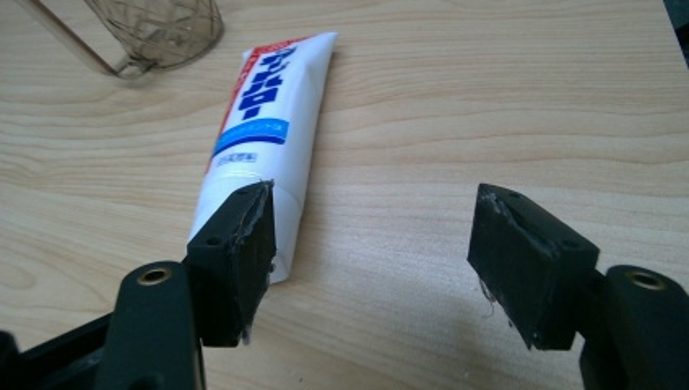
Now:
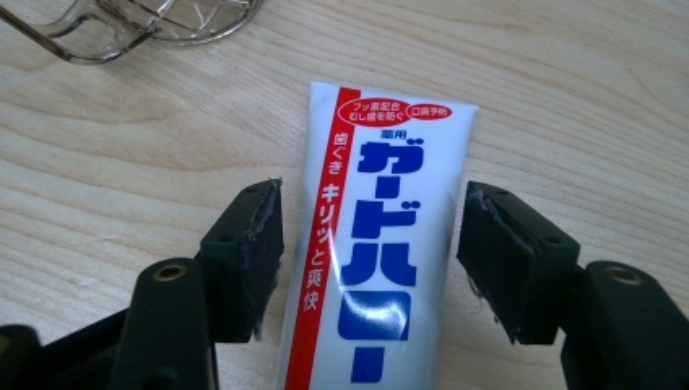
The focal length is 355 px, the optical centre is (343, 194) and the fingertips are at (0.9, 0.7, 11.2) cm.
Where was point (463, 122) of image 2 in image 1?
[323, 41]
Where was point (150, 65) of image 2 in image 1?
[161, 81]
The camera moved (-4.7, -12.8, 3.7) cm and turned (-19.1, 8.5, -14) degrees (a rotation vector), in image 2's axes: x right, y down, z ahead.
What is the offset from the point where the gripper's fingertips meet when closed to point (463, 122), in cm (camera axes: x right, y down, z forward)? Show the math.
Match in image 1: (323, 41)
Lens distortion: small
Without the rotation = (323, 41) rotated by (19.1, -8.5, 14) degrees = (323, -141)
Parallax in y = -141 − 122 = -263 px
Pixels from centre = -141 − 194 = -335 px
Depth = (focal length × move down − pixels from centre × move ahead) / parallax = (355 × (-12.8) − (-335) × 3.7) / (-263) = (-4544 − (-1239.5)) / (-263) = -3304.5 / (-263) = 12.6 cm
Right of the camera = (x − centre x) × depth / focal length = (463 − 343) × 12.6 / 355 = 4.3 cm
Down from the camera = (y − centre y) × depth / focal length = (122 − 194) × 12.6 / 355 = -2.6 cm
Offset = (right, down, depth) − fingertips = (4.3, -2.6, 12.6) − (0.9, 0.7, 11.2) = (3.4, -3.3, 1.4) cm
Between the fingers? no
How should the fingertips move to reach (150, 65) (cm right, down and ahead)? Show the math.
Match in image 1: (161, 81)
Lens distortion: small
Without the rotation = (161, 81) rotated by (19.1, -8.5, 14) degrees = (98, -160)
Parallax in y = -160 − 65 = -225 px
Pixels from centre = -160 − 194 = -354 px
Depth = (focal length × move down − pixels from centre × move ahead) / parallax = (355 × (-12.8) − (-354) × 3.7) / (-225) = (-4544 − (-1309.8)) / (-225) = -3234.2 / (-225) = 14.4 cm
Right of the camera = (x − centre x) × depth / focal length = (150 − 343) × 14.4 / 355 = -7.8 cm
Down from the camera = (y − centre y) × depth / focal length = (65 − 194) × 14.4 / 355 = -5.2 cm
Offset = (right, down, depth) − fingertips = (-7.8, -5.2, 14.4) − (0.9, 0.7, 11.2) = (-8.7, -5.9, 3.2) cm
Between the fingers? no
